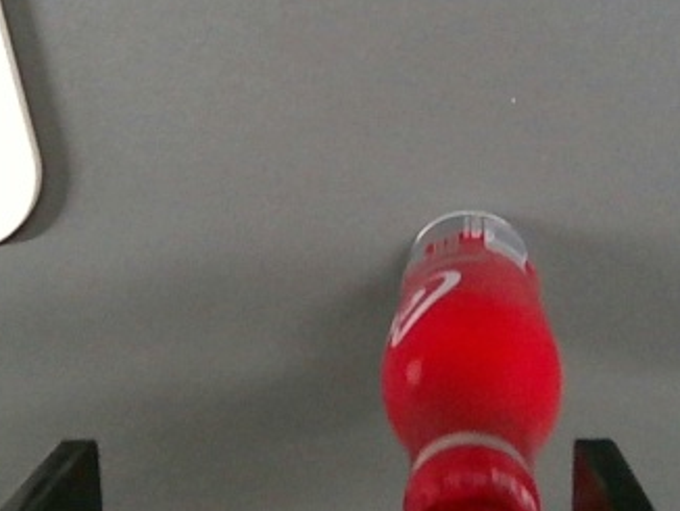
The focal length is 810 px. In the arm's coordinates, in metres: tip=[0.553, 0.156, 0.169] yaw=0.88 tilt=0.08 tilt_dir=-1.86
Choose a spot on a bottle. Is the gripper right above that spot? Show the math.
Bottle: at (468, 397)
Going straight down, the gripper lands at: (387, 242)
Offset right in the image ≈ 0.027 m
Offset up in the image ≈ -0.003 m
Image right, in the arm's axes = (cos(yaw), sin(yaw)) = (cos(0.88), sin(0.88)) = (0.637, 0.771)
Image up, in the arm's axes = (-sin(yaw), cos(yaw)) = (-0.771, 0.637)
Move = offset right * image right + offset up * image up = 0.027 * (0.637, 0.771) + (-0.003) * (-0.771, 0.637) = (0.020, 0.019) m
Target = tip + move = (0.553, 0.156) + (0.020, 0.019) = (0.573, 0.175) m
Distance to move = sqrt(0.020^2 + 0.019^2) = 0.028 m
Lined up (within 0.02 m)? 0.028 >= 0.02, so no
